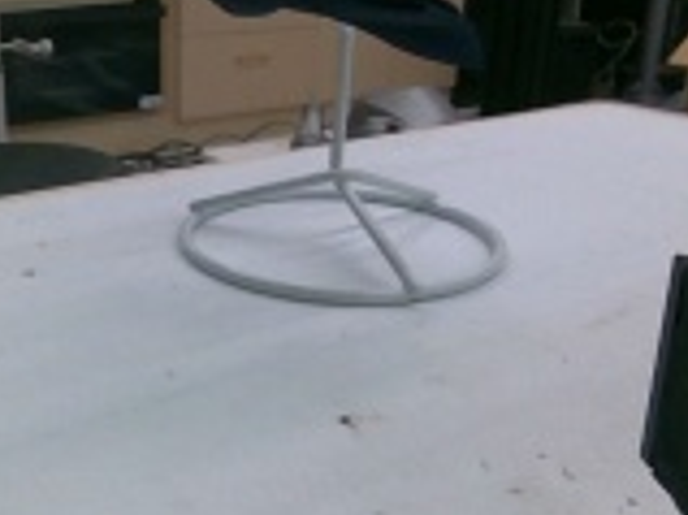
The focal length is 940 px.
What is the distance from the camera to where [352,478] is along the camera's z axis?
24.3 cm

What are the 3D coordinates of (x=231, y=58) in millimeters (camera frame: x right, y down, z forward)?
(-398, -691, 3247)

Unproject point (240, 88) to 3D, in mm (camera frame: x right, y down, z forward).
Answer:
(-375, -596, 3312)

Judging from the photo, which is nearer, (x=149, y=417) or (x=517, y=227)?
(x=149, y=417)

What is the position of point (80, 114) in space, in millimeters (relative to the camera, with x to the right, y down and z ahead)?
(-855, -462, 2949)

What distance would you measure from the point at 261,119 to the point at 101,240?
307.2 centimetres

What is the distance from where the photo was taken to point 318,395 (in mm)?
282

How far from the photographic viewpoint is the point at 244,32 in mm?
3250

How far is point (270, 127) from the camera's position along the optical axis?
3.458 m

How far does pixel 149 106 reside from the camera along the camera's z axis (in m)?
3.116

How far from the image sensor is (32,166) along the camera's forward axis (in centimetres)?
131.2

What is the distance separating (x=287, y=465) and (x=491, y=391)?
78mm

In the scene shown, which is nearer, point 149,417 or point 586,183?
point 149,417

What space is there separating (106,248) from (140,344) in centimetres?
9.4

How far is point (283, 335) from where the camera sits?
1.053 feet

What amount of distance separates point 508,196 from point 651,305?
0.455 feet

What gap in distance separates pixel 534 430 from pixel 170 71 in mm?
2970

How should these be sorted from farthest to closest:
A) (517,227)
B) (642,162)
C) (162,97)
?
(162,97) → (642,162) → (517,227)

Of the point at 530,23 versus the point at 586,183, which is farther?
the point at 530,23

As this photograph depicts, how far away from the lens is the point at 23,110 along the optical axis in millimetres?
2814

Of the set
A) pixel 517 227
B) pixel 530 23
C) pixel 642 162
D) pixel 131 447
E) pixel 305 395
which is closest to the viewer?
pixel 131 447

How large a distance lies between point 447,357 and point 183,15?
2.920m

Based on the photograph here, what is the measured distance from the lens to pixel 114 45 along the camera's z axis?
296.2 centimetres
